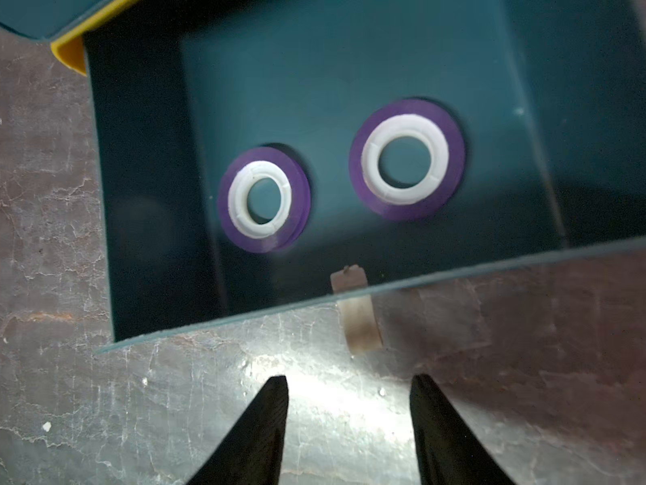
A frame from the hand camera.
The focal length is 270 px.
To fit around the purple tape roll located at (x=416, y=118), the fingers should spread 5 cm.
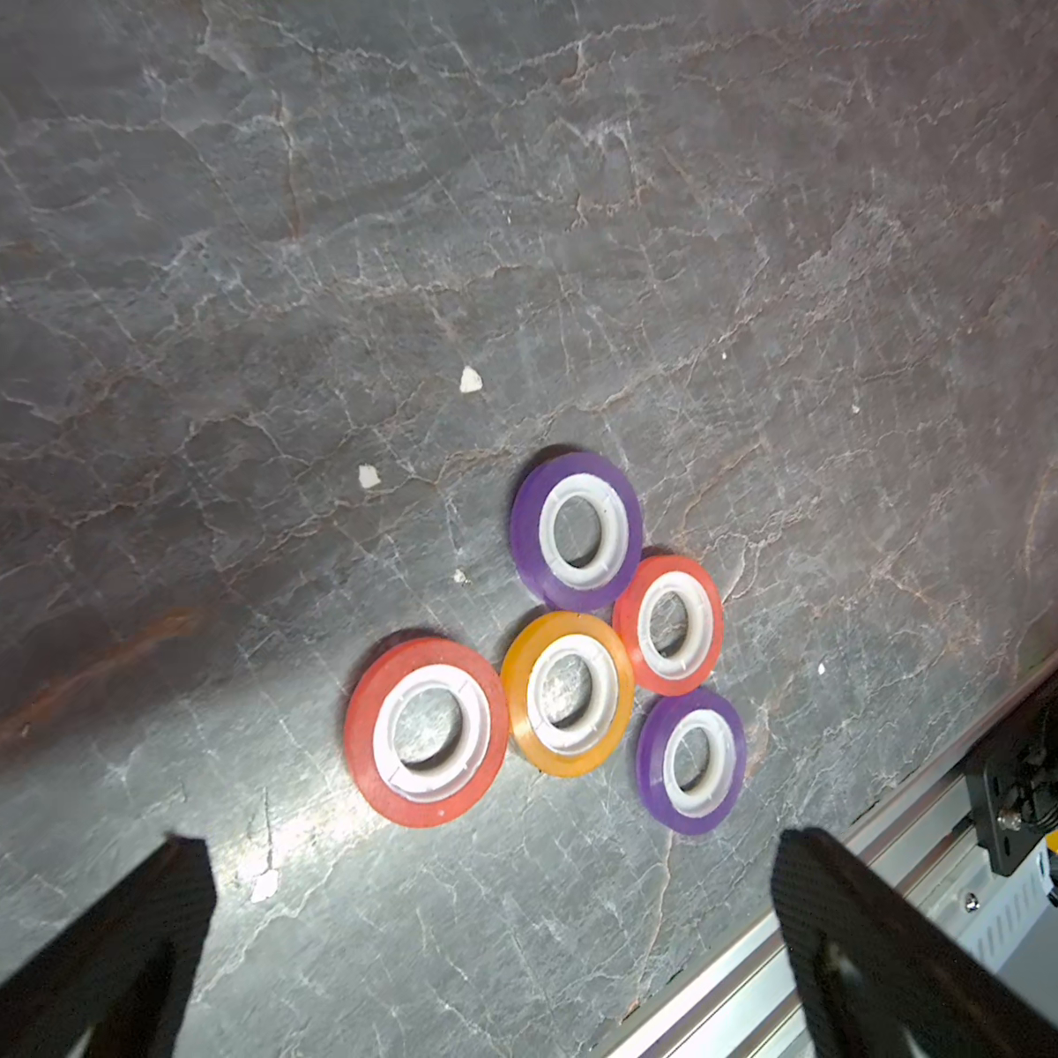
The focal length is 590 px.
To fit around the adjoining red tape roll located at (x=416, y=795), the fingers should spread 5 cm.
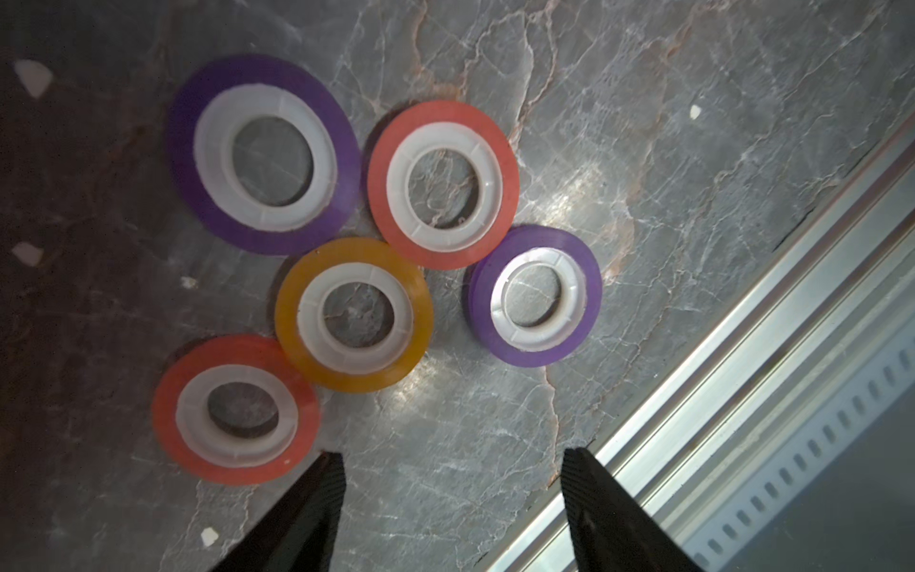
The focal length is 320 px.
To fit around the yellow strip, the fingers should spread 6 cm.
